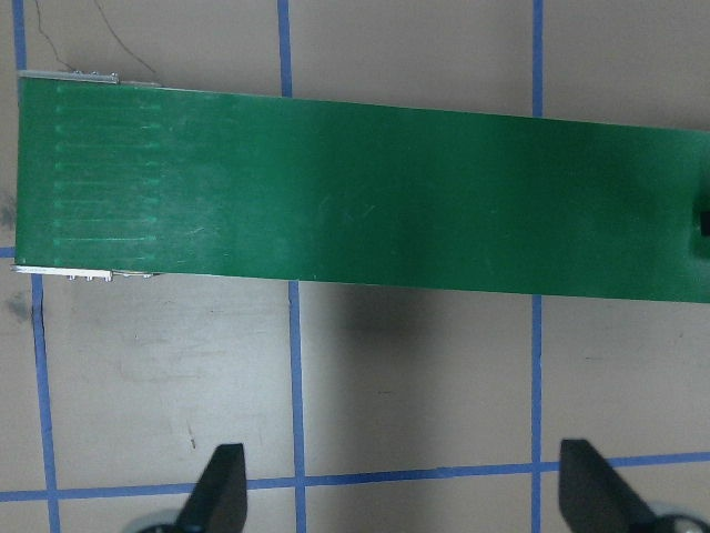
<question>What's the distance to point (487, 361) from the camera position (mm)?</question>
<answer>Roughly 515 mm.</answer>
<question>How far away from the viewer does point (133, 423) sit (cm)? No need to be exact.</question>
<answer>About 50 cm from the camera.</answer>
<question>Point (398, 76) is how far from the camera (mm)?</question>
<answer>Approximately 491 mm.</answer>
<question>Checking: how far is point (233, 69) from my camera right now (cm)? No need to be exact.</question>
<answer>48 cm, roughly.</answer>
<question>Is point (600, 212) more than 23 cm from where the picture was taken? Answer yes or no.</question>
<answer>yes</answer>
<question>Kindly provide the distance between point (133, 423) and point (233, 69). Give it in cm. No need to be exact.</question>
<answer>I get 35 cm.</answer>
